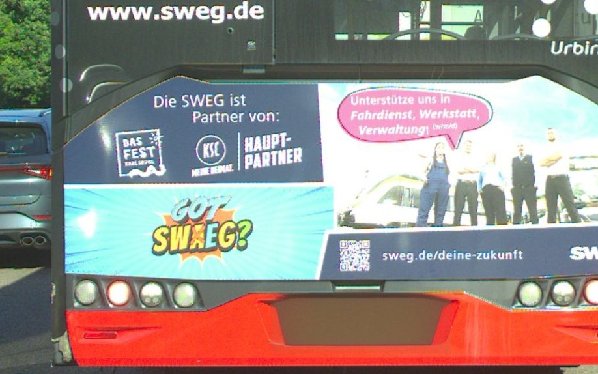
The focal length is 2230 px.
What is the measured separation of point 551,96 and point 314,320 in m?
1.33

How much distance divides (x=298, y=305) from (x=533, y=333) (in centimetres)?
96

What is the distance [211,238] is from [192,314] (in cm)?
32

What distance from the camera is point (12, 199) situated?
63.9 feet

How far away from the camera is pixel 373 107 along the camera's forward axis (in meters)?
9.44

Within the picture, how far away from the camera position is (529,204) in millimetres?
9041

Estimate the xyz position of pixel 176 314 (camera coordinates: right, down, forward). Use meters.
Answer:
(-0.51, 0.52, 9.26)

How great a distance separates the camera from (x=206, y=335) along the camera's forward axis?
9.15 metres

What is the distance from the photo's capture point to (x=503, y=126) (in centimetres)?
901

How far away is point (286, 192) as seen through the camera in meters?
9.08

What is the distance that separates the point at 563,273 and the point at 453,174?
0.61 meters

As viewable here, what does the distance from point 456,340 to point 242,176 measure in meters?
1.10

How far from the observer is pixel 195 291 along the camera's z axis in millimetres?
9191

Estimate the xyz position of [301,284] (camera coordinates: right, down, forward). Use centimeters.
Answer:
(1, 39, 909)

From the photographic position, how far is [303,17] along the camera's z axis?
903 centimetres

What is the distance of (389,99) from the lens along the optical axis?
9.27 meters

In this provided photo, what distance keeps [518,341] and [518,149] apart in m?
0.78

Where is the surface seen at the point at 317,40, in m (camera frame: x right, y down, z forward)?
(0.07, -0.59, 9.04)
